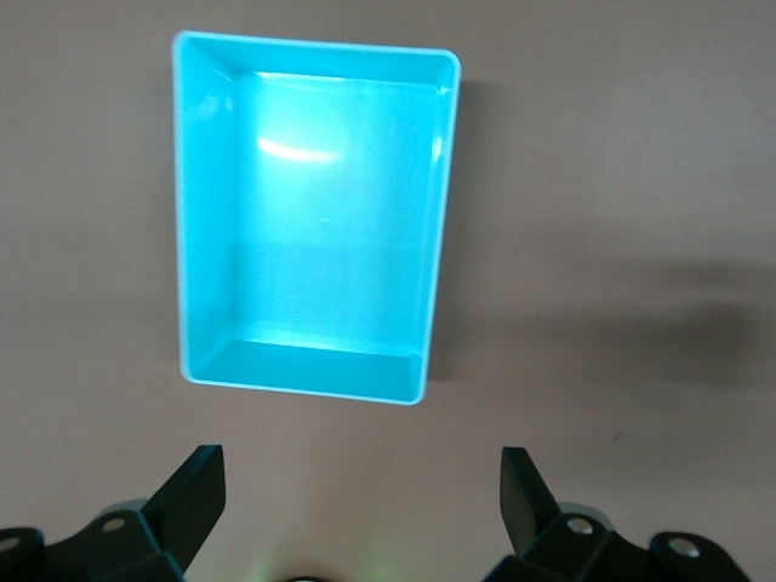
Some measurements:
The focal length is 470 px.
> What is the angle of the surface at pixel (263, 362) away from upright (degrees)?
3
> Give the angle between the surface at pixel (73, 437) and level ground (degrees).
0
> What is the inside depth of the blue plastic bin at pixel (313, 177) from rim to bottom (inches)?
3.8
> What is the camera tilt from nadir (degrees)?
14
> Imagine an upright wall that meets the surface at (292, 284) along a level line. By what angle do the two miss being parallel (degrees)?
89
